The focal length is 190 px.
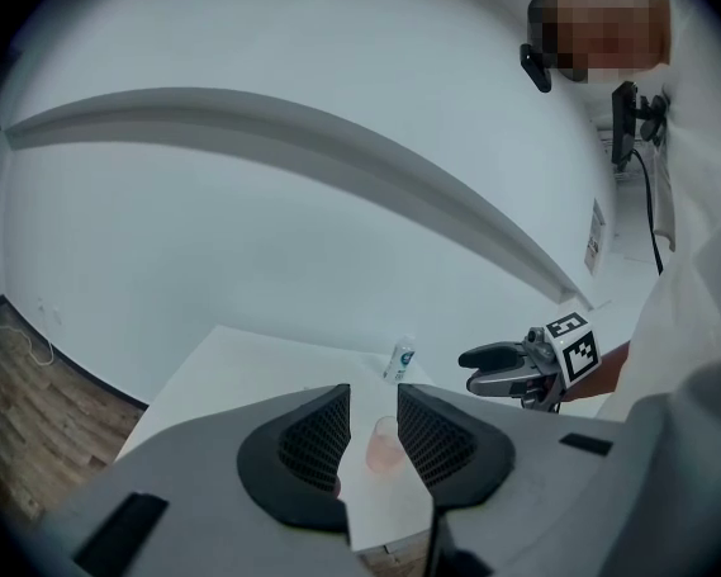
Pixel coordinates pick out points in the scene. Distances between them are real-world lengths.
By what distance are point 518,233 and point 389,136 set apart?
2.384 feet

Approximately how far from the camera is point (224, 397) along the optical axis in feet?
1.152

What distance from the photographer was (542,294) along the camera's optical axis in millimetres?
1026

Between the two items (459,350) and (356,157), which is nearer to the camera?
(356,157)

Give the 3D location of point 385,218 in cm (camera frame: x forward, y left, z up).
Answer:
(69.0, -9.2, 26.2)

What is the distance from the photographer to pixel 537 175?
0.625m

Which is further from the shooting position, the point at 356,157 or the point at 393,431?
the point at 356,157

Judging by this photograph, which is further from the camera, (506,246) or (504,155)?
(506,246)

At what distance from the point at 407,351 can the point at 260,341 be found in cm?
49.7

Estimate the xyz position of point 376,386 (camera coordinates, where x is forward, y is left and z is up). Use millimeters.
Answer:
(581, -50, -319)

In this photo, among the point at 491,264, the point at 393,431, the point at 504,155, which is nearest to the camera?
the point at 393,431

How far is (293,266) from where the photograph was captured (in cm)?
66.6

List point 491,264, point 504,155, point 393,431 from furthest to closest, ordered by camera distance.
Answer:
point 491,264
point 504,155
point 393,431

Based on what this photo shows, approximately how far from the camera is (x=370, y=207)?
26.36 inches

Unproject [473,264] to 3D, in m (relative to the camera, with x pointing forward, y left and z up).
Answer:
(0.820, -0.534, 0.118)

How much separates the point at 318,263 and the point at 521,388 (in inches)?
25.65

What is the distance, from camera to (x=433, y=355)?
899 millimetres

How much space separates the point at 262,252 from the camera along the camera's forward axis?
2.077 feet

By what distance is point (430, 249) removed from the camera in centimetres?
75.5

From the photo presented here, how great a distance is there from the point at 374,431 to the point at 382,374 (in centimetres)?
36.2

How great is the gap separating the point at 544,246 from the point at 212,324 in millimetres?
1559

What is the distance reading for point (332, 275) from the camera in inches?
27.63

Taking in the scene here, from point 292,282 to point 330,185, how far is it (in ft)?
1.196
